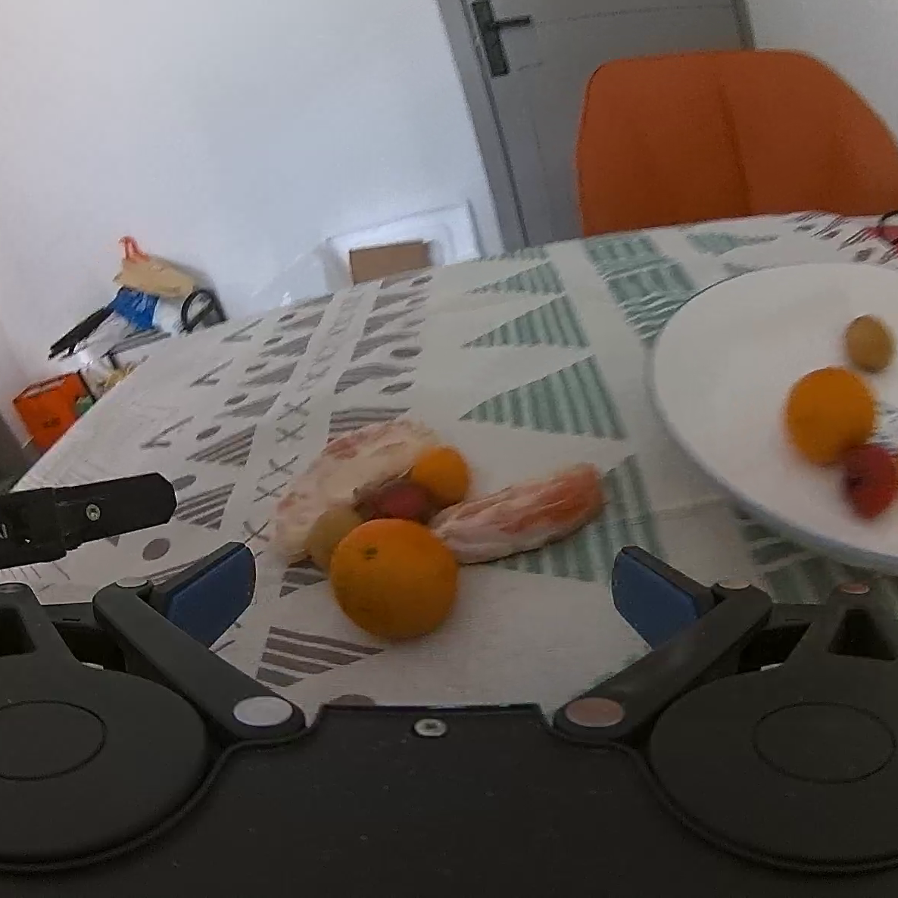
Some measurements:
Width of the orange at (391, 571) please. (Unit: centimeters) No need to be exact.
4 centimeters
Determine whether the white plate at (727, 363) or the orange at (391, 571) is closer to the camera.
the orange
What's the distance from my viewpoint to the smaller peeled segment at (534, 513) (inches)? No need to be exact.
8 inches
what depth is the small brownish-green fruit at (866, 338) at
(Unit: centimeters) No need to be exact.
20 centimeters
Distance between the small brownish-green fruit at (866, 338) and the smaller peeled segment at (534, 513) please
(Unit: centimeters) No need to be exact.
18 centimeters
